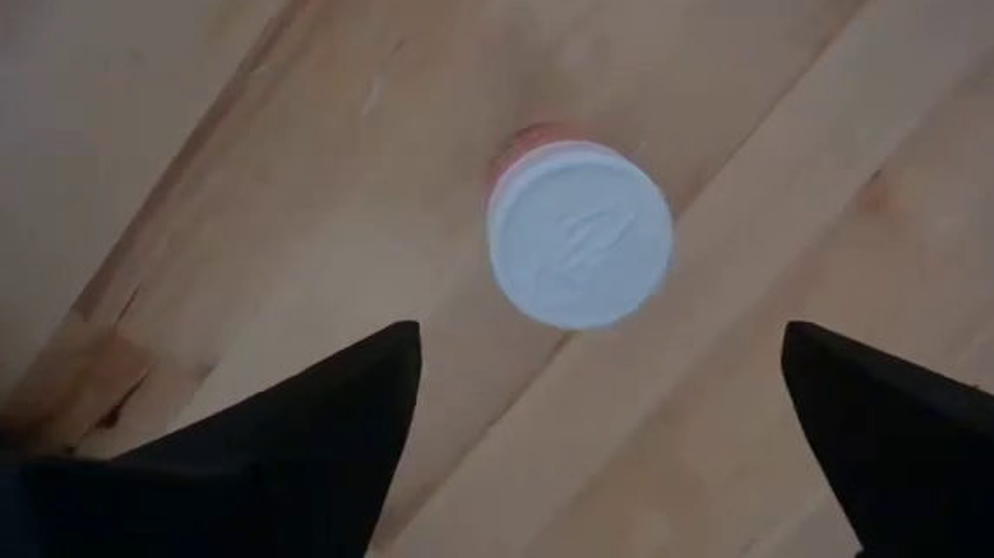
the pink bottle @ (578,233) grip opening (centimetres):
4.0
